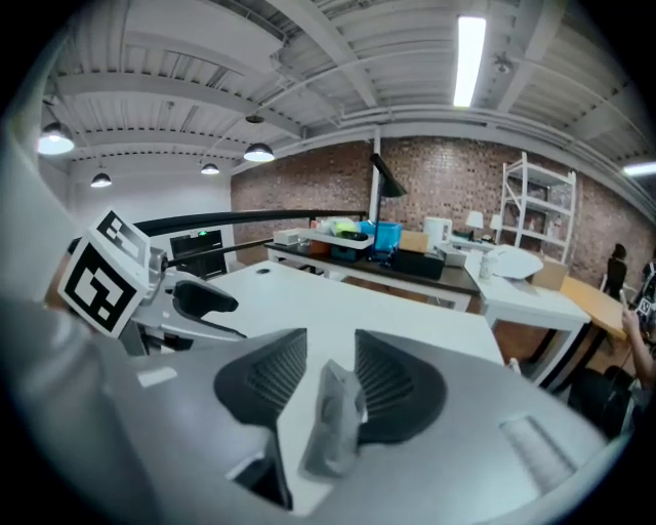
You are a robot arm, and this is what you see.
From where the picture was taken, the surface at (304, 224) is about 3.50 m away.
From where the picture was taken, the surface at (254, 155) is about 2.07 m away.
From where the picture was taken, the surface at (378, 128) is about 2.13 m away.
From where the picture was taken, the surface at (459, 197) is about 1.89 m away.
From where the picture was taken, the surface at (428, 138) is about 1.89 m away.
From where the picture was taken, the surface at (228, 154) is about 3.97 m away.
